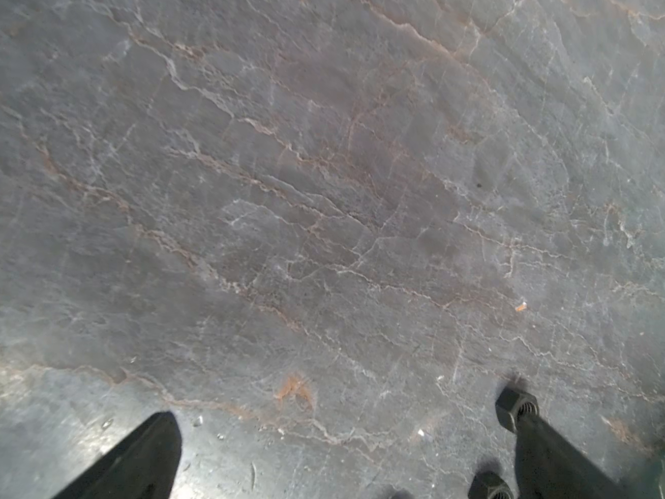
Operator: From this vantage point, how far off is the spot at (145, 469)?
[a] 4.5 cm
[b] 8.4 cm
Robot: b
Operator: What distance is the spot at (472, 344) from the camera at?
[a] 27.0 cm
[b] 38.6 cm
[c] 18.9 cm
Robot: c
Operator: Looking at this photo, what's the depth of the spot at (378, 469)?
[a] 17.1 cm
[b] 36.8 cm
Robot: a
